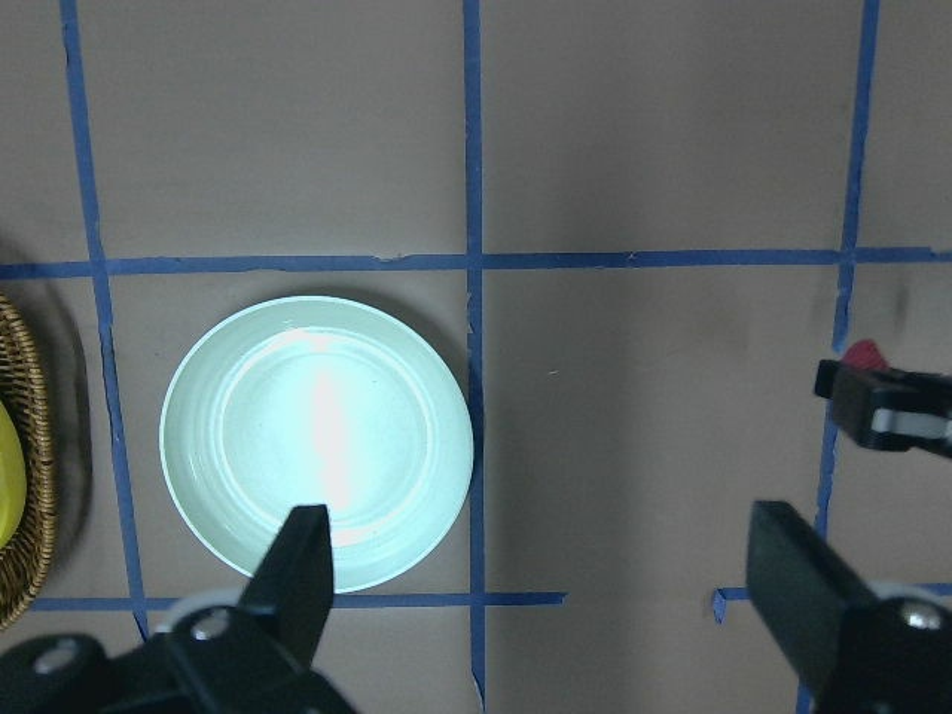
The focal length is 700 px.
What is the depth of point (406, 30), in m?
0.416
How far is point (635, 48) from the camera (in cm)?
41.9
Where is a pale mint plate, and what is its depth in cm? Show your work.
Location: (308, 400)
Edge pixels: (162, 411), (470, 470)
Apparent span = √((470 − 162)² + (470 − 411)²) = 314 px
Physical span ≈ 19.8 cm
Depth = focal length × physical span / apparent span = 700 × 19.8 / 314 = 44.1 cm
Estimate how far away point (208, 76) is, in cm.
41.9
